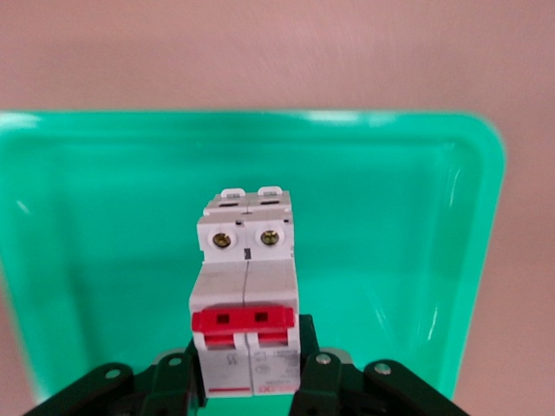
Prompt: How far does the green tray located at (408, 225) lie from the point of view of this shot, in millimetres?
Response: 248

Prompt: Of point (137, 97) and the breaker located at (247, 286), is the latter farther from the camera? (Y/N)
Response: N

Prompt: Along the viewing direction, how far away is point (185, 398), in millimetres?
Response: 90

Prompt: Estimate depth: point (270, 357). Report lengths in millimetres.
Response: 116

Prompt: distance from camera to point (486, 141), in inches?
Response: 8.0

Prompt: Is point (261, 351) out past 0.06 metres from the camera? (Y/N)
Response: Y

